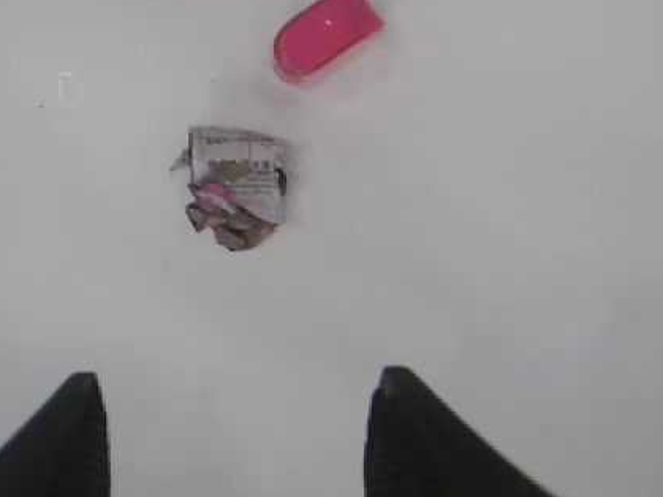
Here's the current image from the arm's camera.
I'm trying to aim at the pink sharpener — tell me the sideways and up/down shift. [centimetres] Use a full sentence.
The planar move that aligns the end effector with the pink sharpener is 3.4 cm right and 2.7 cm up.
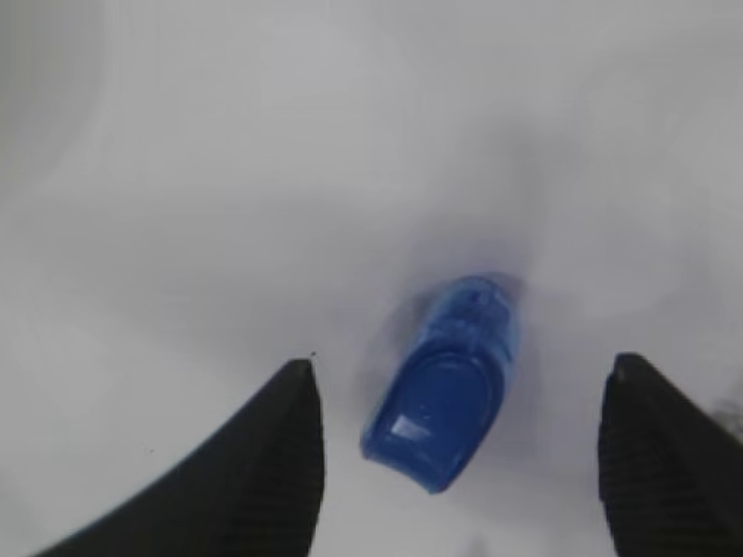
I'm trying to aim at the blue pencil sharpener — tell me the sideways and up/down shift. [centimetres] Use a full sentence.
The planar move that aligns the end effector with the blue pencil sharpener is 0.1 cm left and 0.3 cm down.
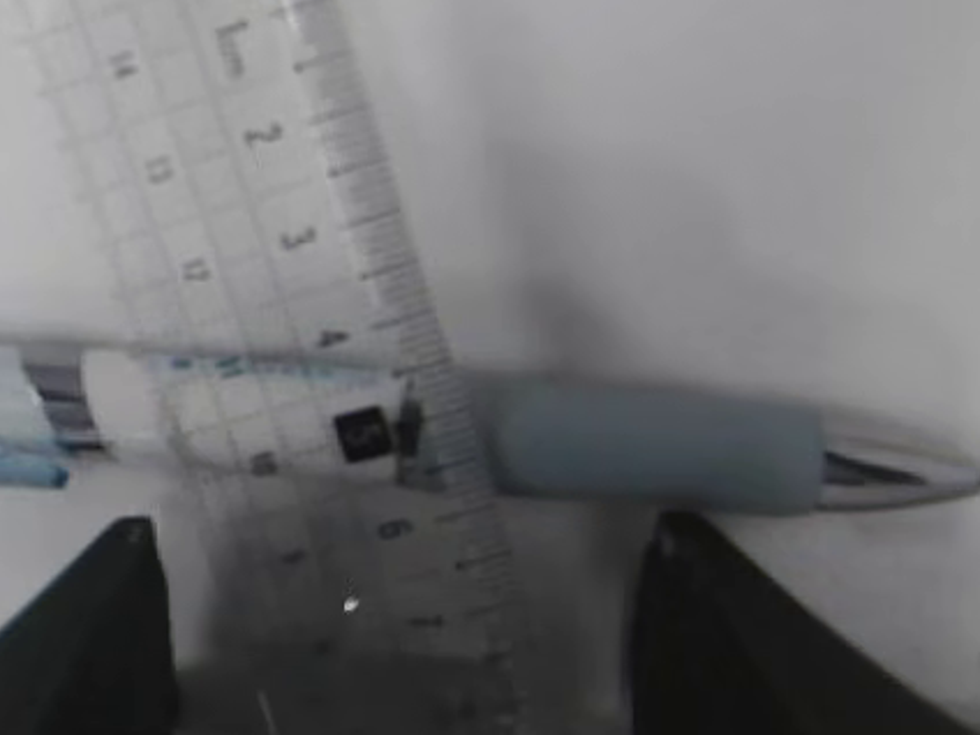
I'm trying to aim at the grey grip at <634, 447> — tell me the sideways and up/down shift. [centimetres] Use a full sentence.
The planar move that aligns the end effector with the grey grip at <634, 447> is 2.3 cm right and 1.6 cm up.
